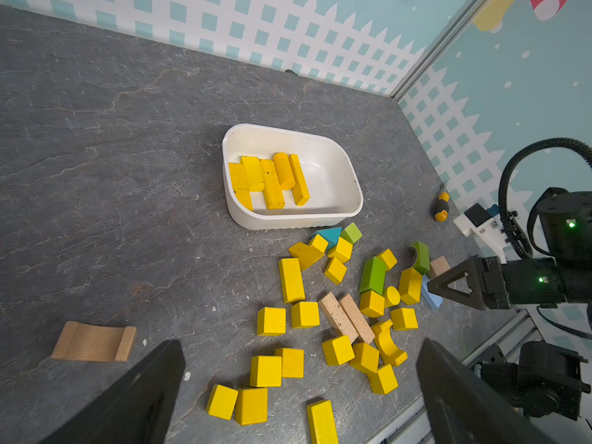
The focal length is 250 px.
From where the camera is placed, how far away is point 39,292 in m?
0.259

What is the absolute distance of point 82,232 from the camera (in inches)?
11.71

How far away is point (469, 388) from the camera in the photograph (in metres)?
0.070

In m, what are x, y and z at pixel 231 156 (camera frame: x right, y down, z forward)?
(-0.110, -0.106, 0.427)

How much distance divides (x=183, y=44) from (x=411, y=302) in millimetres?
688

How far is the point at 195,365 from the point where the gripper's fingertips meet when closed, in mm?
253

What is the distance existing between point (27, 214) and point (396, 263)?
571mm

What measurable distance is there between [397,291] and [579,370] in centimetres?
27.6

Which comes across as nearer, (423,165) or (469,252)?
(469,252)

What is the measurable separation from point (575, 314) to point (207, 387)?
2.642 feet

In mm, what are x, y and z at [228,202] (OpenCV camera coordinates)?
(-100, -27, 370)

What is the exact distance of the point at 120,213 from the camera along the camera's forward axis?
1.063 feet

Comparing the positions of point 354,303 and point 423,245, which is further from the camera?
point 423,245

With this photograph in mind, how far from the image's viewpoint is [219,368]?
0.302 metres

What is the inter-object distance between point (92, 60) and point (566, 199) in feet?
2.297

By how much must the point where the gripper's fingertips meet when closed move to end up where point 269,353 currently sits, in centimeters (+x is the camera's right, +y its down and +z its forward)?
(-3.6, 11.6, 23.7)

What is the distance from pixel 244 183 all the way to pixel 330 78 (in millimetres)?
529

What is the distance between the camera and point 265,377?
29.3cm

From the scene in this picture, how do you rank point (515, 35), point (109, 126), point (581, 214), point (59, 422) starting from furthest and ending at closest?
point (515, 35)
point (109, 126)
point (581, 214)
point (59, 422)

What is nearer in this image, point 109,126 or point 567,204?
point 567,204

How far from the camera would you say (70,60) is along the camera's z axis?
382 mm

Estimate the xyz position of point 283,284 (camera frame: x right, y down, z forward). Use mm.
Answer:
(-18, 88, 377)

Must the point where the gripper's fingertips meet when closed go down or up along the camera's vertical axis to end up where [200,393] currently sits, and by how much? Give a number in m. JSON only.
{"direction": "down", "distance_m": 0.133}

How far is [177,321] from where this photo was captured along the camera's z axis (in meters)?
0.302

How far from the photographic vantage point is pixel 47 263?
27.2 cm

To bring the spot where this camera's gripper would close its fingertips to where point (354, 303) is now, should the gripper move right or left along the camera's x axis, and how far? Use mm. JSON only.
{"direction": "right", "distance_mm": 95}

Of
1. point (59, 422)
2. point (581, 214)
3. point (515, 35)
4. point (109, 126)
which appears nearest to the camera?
point (59, 422)
